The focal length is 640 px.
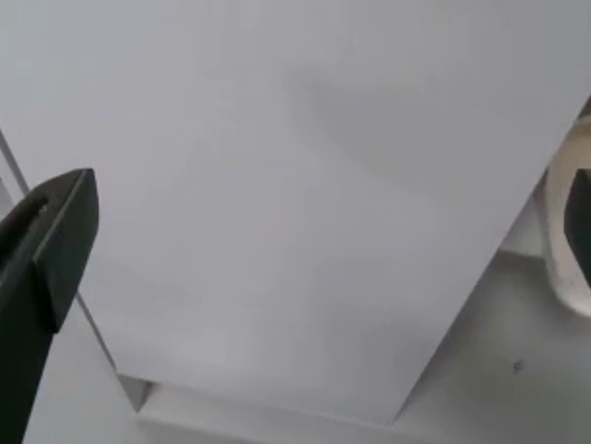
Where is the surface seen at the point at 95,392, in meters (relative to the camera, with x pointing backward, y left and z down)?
(-0.719, 0.229, 0.195)

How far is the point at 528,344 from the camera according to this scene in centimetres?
60.0

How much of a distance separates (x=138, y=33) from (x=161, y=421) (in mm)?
546

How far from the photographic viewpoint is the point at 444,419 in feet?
1.872

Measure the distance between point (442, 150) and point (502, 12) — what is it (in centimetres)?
6.7

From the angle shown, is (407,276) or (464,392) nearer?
(407,276)

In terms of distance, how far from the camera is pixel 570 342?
1.968 feet

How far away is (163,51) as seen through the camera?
238mm

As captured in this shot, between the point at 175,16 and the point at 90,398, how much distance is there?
594 mm

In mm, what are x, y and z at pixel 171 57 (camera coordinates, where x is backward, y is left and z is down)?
(-240, 47, -63)

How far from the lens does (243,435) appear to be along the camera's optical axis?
26.68 inches

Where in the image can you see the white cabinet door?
[256, 88]

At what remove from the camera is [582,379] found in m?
0.584

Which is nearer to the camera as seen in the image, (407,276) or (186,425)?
(407,276)

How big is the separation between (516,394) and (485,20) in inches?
18.09

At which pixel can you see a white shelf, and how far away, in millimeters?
(528, 367), 589 millimeters

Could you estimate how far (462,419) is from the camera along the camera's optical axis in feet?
1.872

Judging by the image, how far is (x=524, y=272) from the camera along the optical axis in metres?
0.633
